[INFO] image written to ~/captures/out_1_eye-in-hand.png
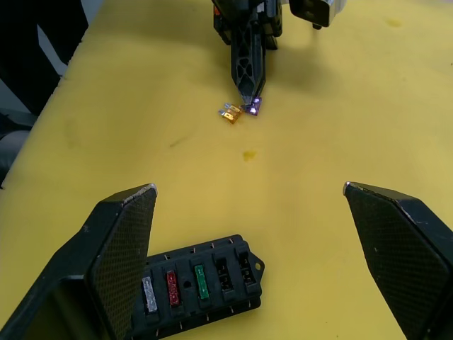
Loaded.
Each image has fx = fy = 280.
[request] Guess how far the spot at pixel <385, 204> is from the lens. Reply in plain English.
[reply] It's roughly 77 millimeters from the lens.
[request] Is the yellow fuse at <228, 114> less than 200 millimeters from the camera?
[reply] No.
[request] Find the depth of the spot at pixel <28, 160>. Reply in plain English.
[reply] 212 millimeters.
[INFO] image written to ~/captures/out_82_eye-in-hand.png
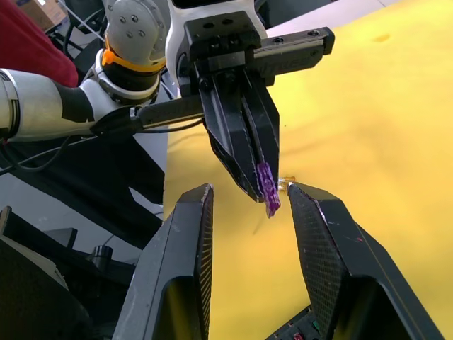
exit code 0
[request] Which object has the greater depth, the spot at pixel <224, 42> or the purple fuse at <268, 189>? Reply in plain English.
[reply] It would be the spot at pixel <224, 42>.
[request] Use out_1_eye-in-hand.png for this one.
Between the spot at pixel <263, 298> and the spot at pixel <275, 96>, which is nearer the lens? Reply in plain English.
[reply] It's the spot at pixel <263, 298>.
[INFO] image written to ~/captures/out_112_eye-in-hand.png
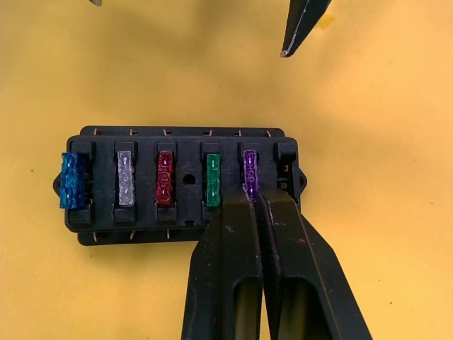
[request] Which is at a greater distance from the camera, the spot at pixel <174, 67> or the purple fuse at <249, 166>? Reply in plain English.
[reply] My answer is the spot at pixel <174, 67>.
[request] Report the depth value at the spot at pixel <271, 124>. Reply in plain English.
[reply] Approximately 135 millimeters.
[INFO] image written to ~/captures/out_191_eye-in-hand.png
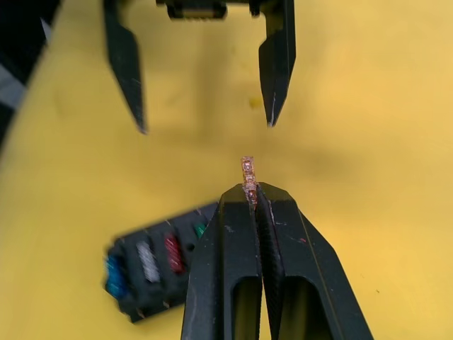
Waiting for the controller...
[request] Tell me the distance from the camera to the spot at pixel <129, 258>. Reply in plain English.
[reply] The spot at pixel <129, 258> sits about 143 millimeters away.
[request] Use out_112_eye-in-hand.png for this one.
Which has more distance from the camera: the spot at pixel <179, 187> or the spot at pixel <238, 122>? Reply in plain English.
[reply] The spot at pixel <238, 122> is deeper.
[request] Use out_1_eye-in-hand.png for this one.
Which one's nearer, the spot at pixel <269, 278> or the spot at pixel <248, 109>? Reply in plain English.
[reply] The spot at pixel <269, 278> sits closer.
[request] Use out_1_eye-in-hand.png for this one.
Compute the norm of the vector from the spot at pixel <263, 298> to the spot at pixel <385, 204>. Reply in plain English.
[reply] It's about 140 millimeters.
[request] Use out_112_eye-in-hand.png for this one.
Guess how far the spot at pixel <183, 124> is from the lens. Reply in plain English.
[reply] It's 132 millimeters away.
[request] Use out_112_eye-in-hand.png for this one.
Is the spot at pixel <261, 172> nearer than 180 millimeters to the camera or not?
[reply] Yes.
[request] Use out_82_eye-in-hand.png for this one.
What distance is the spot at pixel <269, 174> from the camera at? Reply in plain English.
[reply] Looks like 108 millimeters.
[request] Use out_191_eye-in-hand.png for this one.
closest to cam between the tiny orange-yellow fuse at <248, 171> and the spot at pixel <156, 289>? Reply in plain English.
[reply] the tiny orange-yellow fuse at <248, 171>
